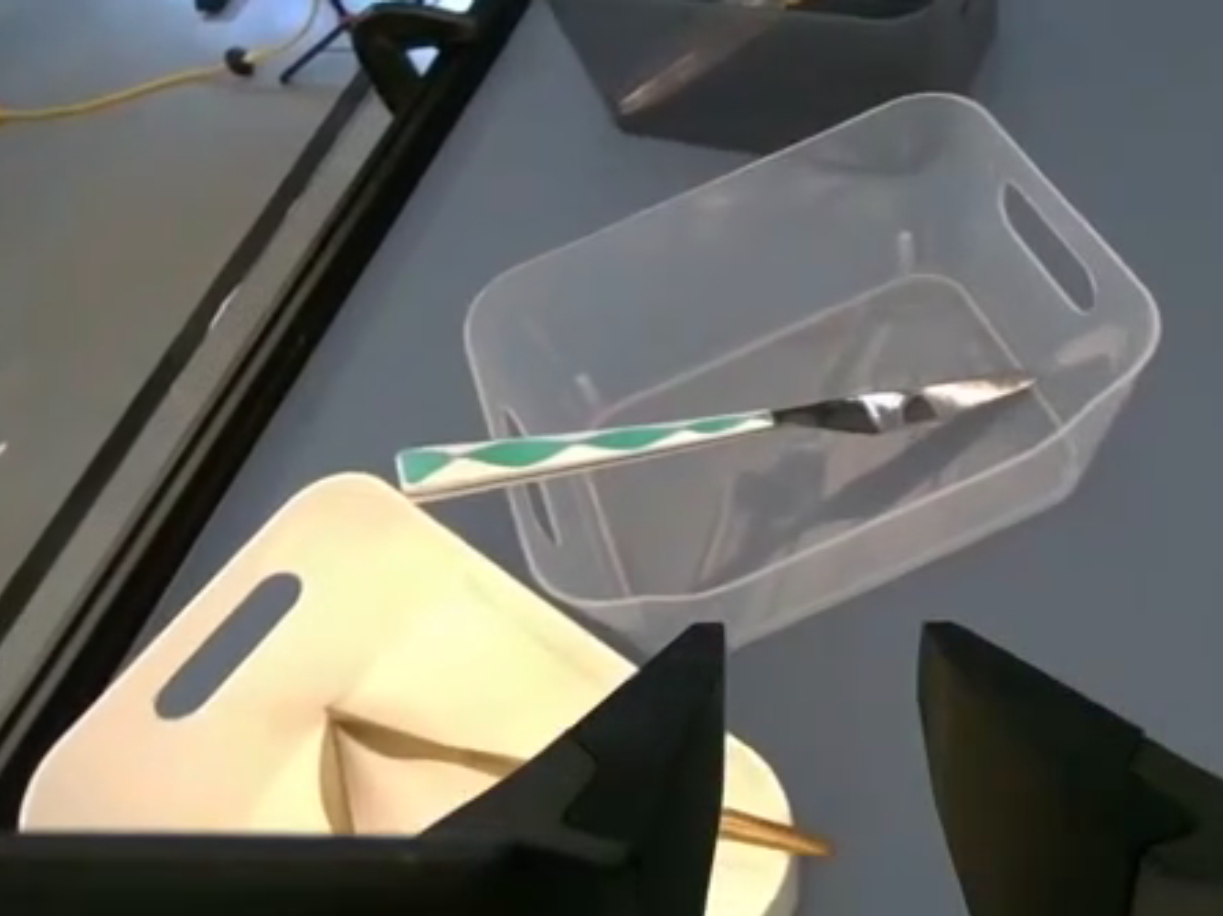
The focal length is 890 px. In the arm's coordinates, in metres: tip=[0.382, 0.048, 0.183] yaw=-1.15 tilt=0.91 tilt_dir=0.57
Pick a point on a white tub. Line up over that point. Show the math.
White tub: pixel (264, 717)
Going straight down, the gripper lands at: (888, 883)
Gap right in the picture ≈ -0.209 m
Gap up in the picture ≈ 0.055 m
Picture right, in the arm's axes = (cos(yaw), sin(yaw)) = (cos(-1.15), sin(-1.15)) = (0.408, -0.913)
Picture up, in the arm's axes = (-sin(yaw), cos(yaw)) = (0.913, 0.408)
Move = gap right · picture right + gap up · picture up = -0.209 · (0.408, -0.913) + 0.055 · (0.913, 0.408) = (-0.035, 0.213) m
New position = tip + move = (0.382, 0.048) + (-0.035, 0.213) = (0.347, 0.261) m
Length of the move = √((-0.035)² + 0.213²) = 0.216 m
Already lined up (within 0.02 m)? 0.216 ≥ 0.02, so no
